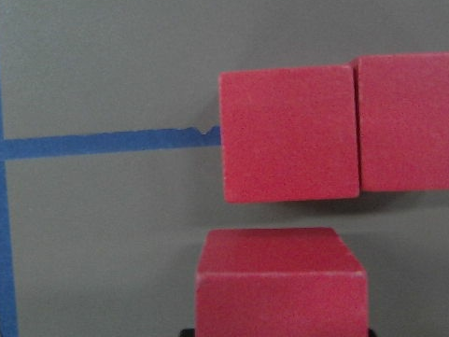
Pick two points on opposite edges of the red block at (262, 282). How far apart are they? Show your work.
True size ≈ 5.2 cm
Opposite edges: (196, 282), (366, 282)
Size in pixels = 366 - 196 = 170 px
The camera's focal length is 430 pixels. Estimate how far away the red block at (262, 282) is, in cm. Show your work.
Depth = focal length · true size / size in pixels = 430 · 5.2 / 170 = 13.2 cm
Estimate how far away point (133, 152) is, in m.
0.21
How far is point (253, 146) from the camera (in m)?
0.16
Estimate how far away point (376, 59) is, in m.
0.16
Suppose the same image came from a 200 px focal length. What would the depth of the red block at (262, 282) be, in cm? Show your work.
Depth = focal length · true size / size in pixels = 200 · 5.2 / 170 = 6.1 cm
